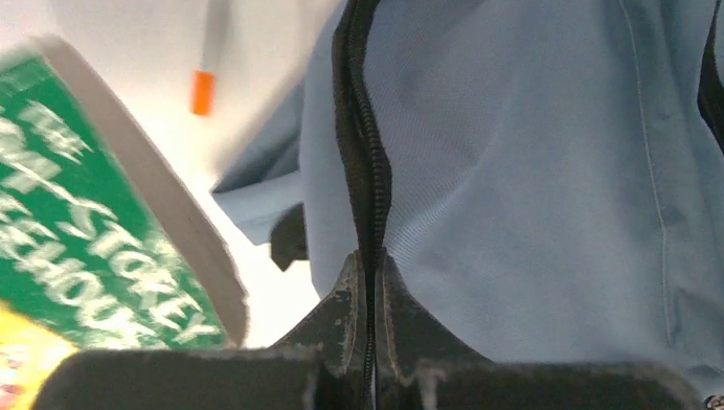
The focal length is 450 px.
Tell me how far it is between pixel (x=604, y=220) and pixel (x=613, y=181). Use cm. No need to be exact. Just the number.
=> 2
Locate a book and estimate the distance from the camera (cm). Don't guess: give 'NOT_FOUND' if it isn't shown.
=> (x=65, y=221), 16 centimeters
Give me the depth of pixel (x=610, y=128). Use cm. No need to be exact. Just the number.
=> 22
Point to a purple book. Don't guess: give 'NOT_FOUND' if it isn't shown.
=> NOT_FOUND
